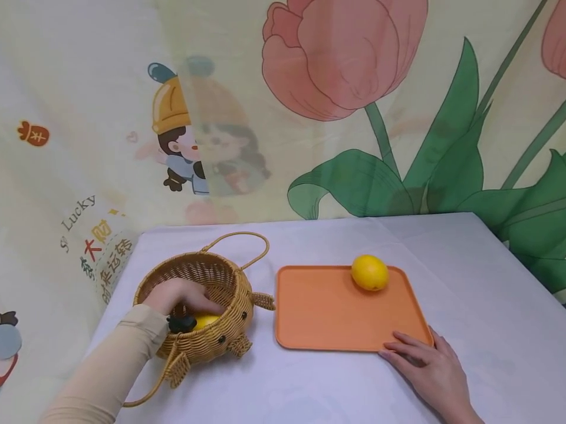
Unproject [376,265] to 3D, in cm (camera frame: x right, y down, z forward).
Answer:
(20.9, 13.4, 64.4)

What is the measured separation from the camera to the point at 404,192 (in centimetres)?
80.6

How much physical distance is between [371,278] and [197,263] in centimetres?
39.8

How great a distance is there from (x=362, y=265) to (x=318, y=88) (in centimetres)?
42.7

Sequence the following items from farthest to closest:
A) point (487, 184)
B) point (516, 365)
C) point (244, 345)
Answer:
1. point (487, 184)
2. point (516, 365)
3. point (244, 345)

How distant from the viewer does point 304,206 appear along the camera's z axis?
2.625 ft

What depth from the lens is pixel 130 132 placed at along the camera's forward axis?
59.5 cm

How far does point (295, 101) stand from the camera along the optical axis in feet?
1.862

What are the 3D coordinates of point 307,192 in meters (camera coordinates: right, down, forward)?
(0.065, -0.058, 0.758)

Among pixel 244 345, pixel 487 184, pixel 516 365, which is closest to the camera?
pixel 244 345

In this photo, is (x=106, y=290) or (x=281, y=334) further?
(x=106, y=290)

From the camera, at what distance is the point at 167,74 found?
0.516 meters

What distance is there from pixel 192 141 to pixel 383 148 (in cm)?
45.4

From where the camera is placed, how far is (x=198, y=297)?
1.626ft

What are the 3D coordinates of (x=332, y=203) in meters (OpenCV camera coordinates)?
(0.147, -0.027, 0.860)

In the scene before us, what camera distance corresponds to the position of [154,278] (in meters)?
0.573

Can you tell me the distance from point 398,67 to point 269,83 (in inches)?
9.72

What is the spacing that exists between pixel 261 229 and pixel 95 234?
45.6 centimetres

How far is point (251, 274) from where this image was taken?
0.700 metres

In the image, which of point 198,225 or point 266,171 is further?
point 198,225

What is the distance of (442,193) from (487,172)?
0.363ft

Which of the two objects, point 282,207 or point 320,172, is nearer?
point 320,172

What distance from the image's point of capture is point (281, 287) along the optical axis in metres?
0.658
